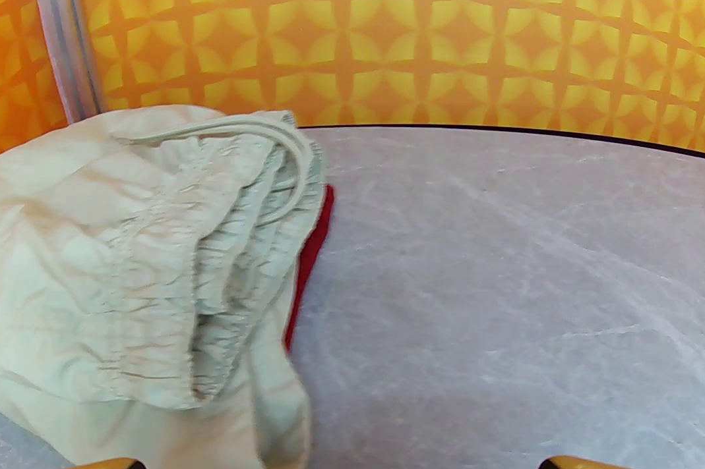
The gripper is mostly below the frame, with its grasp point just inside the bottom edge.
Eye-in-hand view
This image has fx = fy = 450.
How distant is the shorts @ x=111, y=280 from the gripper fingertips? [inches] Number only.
4.9

